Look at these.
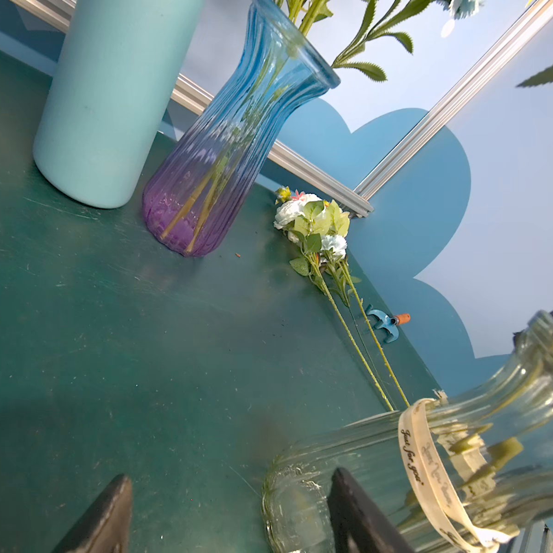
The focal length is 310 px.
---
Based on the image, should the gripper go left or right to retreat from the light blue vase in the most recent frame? right
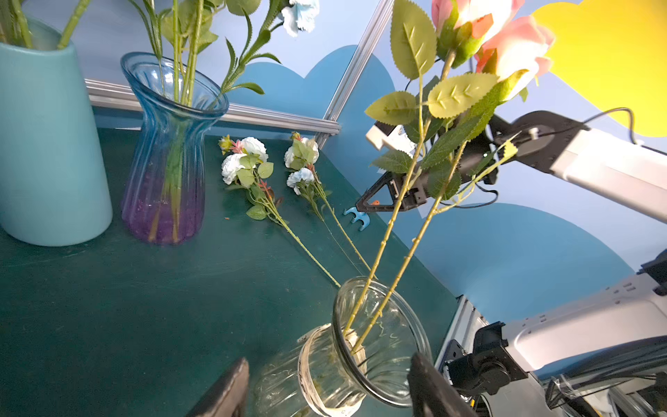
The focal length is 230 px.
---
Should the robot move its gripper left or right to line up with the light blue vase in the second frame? left
